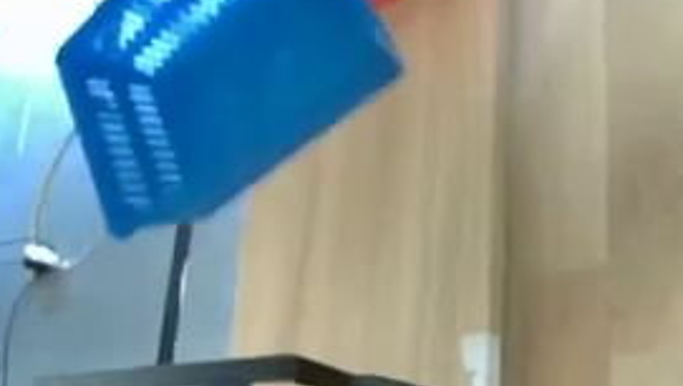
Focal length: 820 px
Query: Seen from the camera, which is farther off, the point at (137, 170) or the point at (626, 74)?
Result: point at (626, 74)
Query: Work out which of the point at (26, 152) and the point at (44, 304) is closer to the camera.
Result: point at (44, 304)
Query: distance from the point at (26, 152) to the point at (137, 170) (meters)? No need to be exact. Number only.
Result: 3.0
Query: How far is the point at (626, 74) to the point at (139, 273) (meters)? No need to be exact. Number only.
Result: 1.9
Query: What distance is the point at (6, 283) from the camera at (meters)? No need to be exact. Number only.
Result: 2.8
